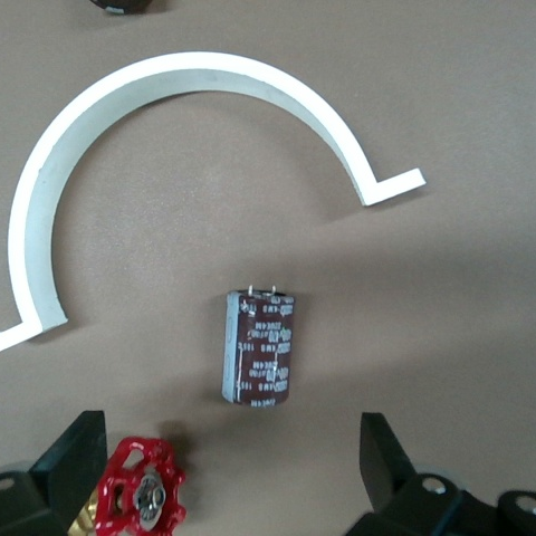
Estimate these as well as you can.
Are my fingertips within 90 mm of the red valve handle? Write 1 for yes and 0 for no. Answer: 1
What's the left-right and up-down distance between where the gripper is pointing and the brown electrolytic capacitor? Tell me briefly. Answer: About 10 mm to the right and 31 mm up.
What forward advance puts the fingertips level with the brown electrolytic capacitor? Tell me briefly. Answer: Roughly 15 mm ahead of the tips.
